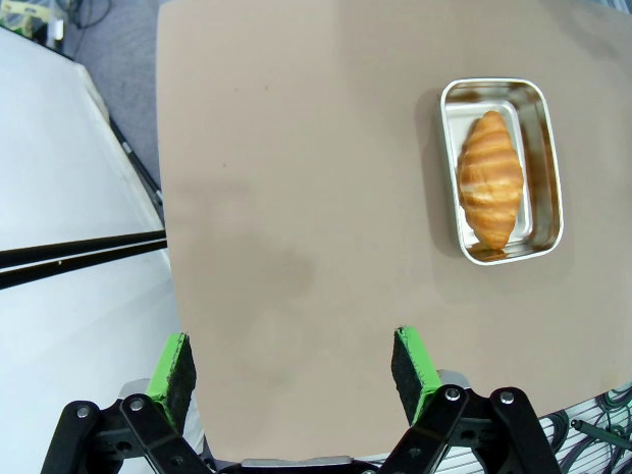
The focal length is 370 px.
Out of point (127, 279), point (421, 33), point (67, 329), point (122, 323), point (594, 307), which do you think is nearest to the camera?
point (421, 33)

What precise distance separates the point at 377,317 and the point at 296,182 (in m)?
0.175

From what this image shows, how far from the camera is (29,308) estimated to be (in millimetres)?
623

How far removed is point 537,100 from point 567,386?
15.29 inches

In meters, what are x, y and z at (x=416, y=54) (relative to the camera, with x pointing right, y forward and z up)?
(0.115, 0.377, 0.209)

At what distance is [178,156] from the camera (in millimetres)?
395

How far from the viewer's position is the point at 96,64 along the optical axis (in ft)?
4.162

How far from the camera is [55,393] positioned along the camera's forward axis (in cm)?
59.0

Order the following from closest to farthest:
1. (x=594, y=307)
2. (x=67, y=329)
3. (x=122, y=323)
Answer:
(x=594, y=307), (x=67, y=329), (x=122, y=323)

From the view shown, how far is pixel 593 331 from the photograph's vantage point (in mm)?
402

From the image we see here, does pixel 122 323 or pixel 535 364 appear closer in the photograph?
pixel 535 364

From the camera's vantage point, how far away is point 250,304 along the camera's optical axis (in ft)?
1.342

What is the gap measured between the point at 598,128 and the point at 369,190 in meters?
0.334

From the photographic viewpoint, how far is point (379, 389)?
416 millimetres

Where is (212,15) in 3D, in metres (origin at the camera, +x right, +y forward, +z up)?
(-0.124, 0.378, 0.266)

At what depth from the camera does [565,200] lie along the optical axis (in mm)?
386

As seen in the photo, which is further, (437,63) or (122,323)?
(122,323)

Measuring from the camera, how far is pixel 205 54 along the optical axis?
1.256 ft

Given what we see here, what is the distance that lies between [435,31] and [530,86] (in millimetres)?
129

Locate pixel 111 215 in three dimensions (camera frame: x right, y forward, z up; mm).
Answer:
(-658, 1066, 70)

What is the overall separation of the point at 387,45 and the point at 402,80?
0.148ft

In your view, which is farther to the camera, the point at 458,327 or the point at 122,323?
the point at 122,323

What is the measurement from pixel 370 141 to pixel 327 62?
0.334 feet
